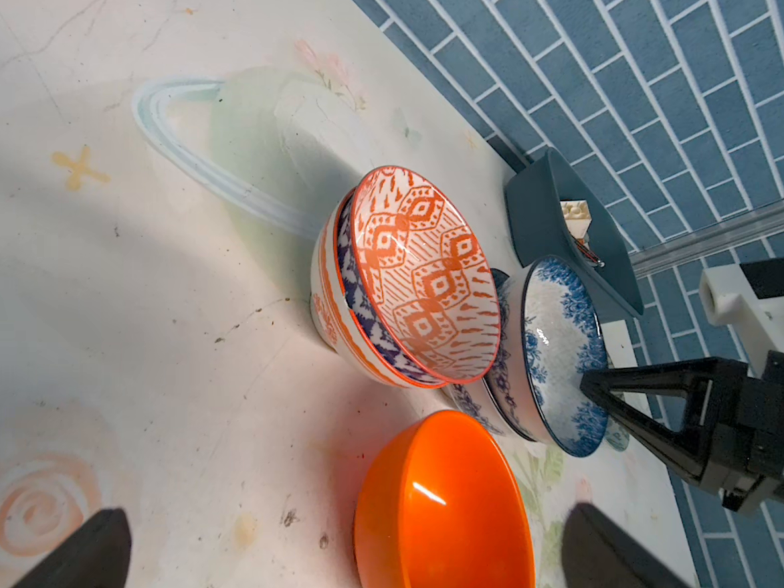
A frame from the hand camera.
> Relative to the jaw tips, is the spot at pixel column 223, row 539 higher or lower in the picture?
lower
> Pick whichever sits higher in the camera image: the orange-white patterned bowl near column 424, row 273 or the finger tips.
the orange-white patterned bowl near column 424, row 273
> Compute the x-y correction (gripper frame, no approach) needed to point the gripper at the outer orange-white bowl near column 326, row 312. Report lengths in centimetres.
0.9 to the left, 3.8 down
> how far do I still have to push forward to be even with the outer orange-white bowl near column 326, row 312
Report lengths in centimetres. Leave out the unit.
12.9
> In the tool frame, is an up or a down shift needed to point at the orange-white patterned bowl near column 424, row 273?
down
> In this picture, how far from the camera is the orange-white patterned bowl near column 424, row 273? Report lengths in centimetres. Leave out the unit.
29.8
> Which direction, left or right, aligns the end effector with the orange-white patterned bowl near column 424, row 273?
right
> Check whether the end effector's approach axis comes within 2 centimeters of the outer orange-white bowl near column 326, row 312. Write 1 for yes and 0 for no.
0
